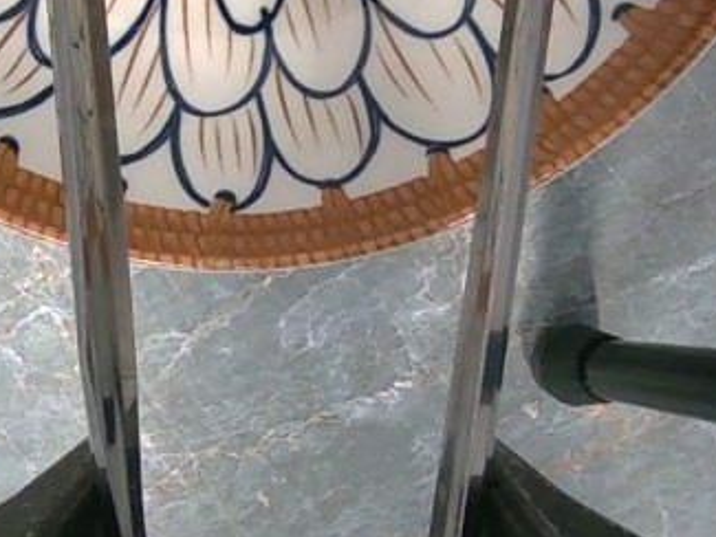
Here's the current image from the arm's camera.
What's farther from the viewpoint: the surface at (386, 518) or the empty patterned plate at (296, 23)?
the surface at (386, 518)
Which is closer: the surface at (340, 487), the surface at (214, 42)?
the surface at (214, 42)
Next: the surface at (413, 201) or the surface at (615, 155), which is closer to the camera?
the surface at (413, 201)
